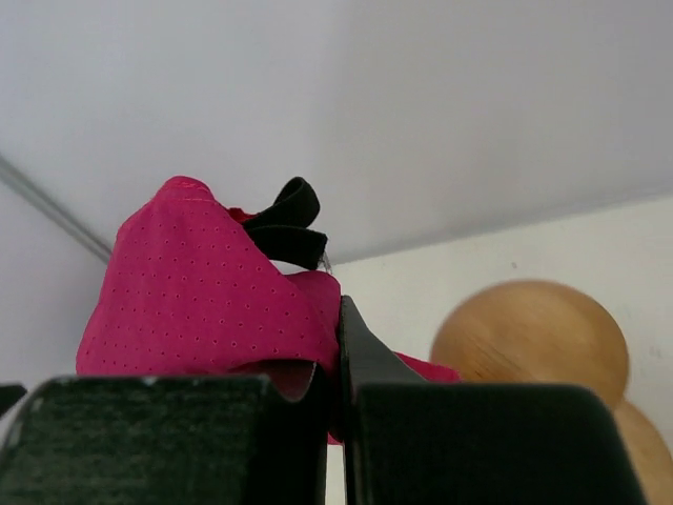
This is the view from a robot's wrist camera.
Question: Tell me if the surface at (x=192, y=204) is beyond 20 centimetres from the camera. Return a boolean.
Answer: false

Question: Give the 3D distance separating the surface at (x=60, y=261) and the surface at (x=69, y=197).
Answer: 13.6 centimetres

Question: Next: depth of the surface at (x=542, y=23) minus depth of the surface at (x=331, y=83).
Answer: -9.9 centimetres

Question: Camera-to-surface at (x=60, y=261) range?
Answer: 84.9 centimetres

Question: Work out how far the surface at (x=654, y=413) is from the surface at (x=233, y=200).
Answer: 65.4 centimetres

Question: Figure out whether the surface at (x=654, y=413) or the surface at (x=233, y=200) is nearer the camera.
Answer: the surface at (x=654, y=413)

